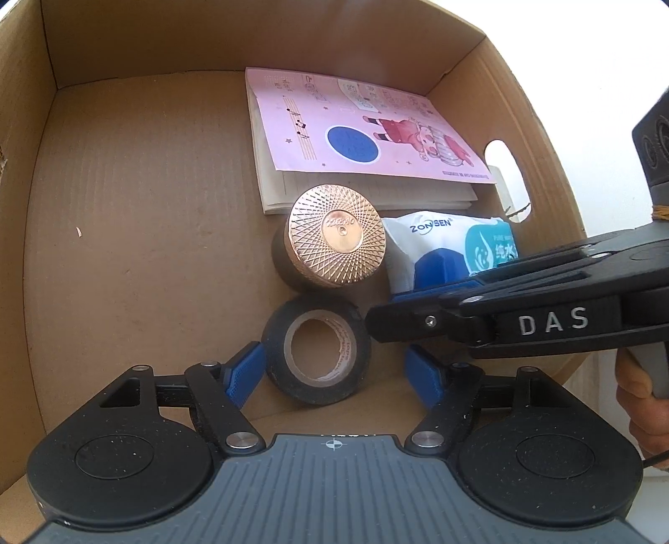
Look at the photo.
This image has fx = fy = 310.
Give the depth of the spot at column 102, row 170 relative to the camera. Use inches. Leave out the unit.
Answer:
5.6
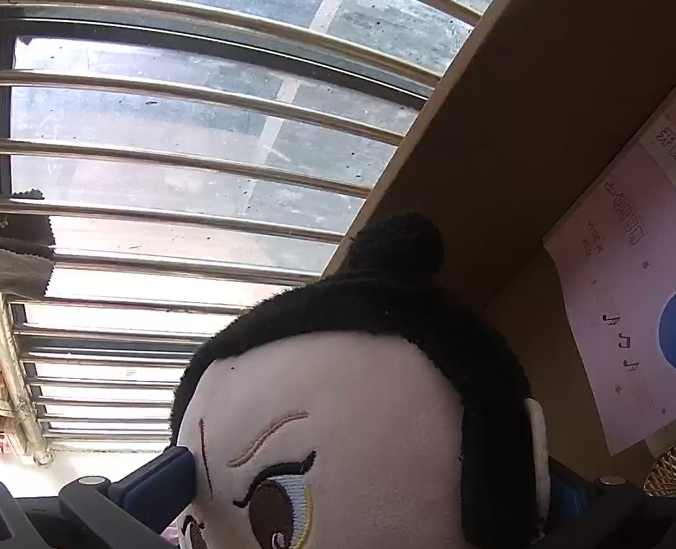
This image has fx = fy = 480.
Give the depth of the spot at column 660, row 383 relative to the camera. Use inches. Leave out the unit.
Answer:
5.9
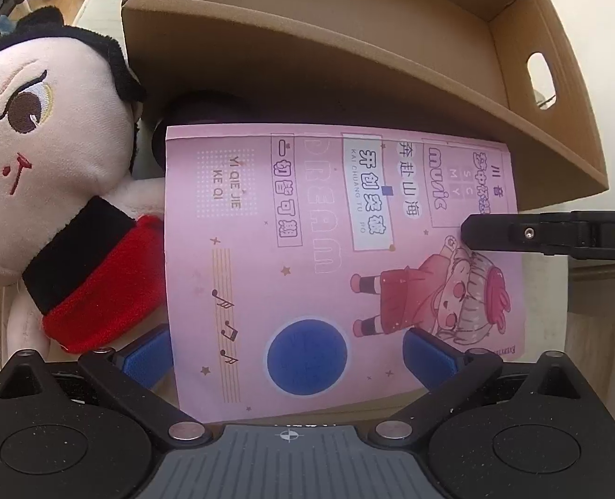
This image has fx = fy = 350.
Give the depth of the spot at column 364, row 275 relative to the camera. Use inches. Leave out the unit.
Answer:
5.8
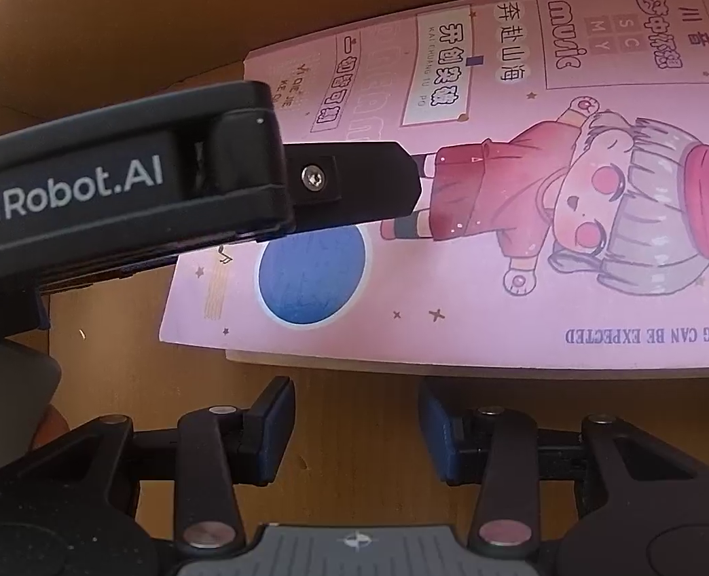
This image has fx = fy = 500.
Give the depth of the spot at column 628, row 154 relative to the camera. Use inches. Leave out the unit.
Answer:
4.3
